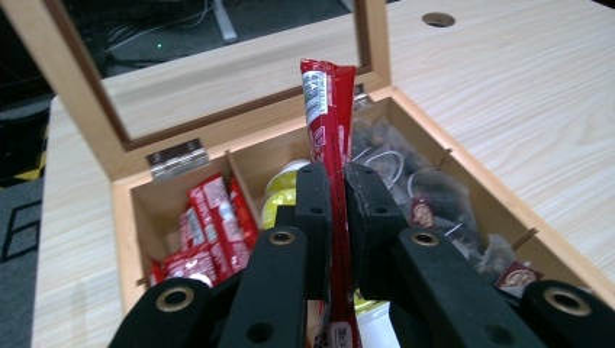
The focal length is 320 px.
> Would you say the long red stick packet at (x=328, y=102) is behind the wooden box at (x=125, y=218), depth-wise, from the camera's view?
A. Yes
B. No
B
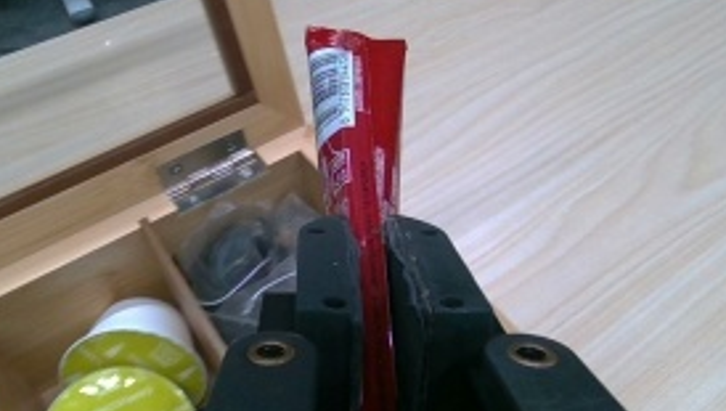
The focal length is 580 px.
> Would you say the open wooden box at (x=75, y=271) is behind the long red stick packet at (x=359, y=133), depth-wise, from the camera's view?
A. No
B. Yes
B
